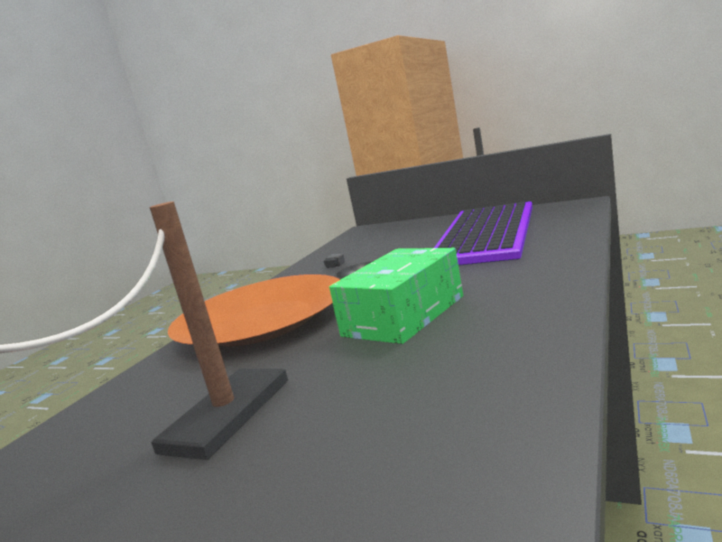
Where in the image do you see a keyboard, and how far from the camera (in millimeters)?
(488, 233), 813 millimeters

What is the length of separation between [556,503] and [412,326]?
0.883 ft

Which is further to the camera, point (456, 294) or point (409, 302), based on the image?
point (456, 294)

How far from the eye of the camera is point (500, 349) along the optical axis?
0.484 meters

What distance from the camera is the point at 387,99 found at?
2353 mm

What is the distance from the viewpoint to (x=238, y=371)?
52.1cm

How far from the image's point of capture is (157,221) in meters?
0.416

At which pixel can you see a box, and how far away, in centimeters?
(397, 294), 52.9 centimeters

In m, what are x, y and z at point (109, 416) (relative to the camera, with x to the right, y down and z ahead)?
(-0.241, 0.140, 0.520)

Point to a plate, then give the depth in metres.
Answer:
(262,310), 0.729 metres

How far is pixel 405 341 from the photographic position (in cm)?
54.1

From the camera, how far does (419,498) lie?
0.323 meters

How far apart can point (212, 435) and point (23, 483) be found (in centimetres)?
16.5

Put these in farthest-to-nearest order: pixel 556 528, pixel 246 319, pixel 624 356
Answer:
pixel 624 356 → pixel 246 319 → pixel 556 528

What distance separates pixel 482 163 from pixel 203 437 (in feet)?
2.682

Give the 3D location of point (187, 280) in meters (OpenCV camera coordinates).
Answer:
(-0.138, 0.008, 0.430)

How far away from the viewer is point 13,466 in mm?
466

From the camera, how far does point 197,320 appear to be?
1.437 ft

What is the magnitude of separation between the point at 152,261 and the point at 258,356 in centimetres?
21.0

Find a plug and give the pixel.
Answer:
(334, 260)

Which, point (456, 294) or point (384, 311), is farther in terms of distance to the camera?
point (456, 294)
